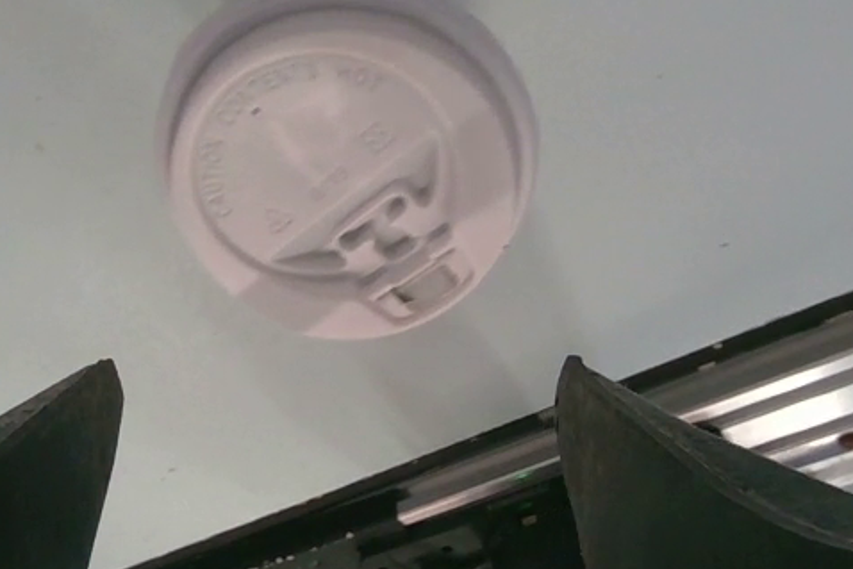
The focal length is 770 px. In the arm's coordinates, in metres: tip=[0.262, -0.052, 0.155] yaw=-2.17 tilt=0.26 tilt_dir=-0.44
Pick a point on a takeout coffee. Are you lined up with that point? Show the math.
Takeout coffee: at (348, 150)
Where the gripper would land: (344, 255)
Gap right in the picture ≈ 0.001 m
Gap up in the picture ≈ 0.027 m
Picture right, in the arm's axes = (cos(yaw), sin(yaw)) = (cos(-2.17), sin(-2.17)) = (-0.564, -0.826)
Picture up, in the arm's axes = (-sin(yaw), cos(yaw)) = (0.826, -0.564)
Move = gap right · picture right + gap up · picture up = 0.001 · (-0.564, -0.826) + 0.027 · (0.826, -0.564) = (0.022, -0.016) m
Goal = tip + move = (0.262, -0.052) + (0.022, -0.016) = (0.284, -0.068) m
Distance to move = √(0.022² + (-0.016)²) = 0.027 m
Lined up (within 0.02 m)? 0.027 ≥ 0.02, so no
